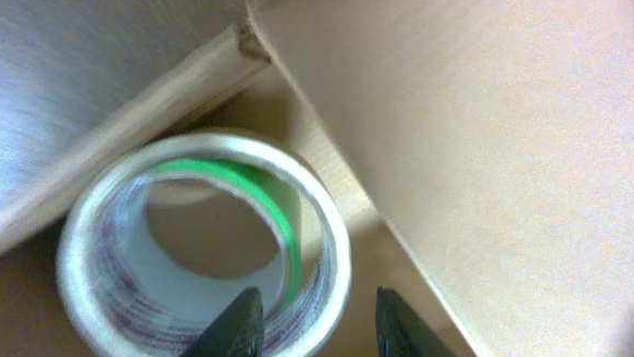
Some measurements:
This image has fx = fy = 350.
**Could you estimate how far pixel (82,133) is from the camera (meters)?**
Looks like 0.174 meters.

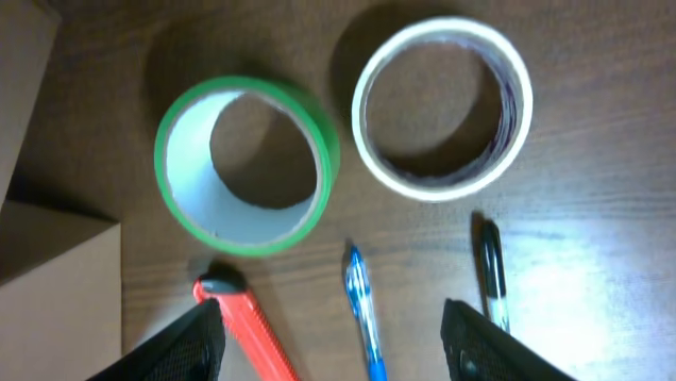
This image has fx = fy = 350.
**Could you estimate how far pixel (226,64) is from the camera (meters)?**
Looks like 0.202 meters.

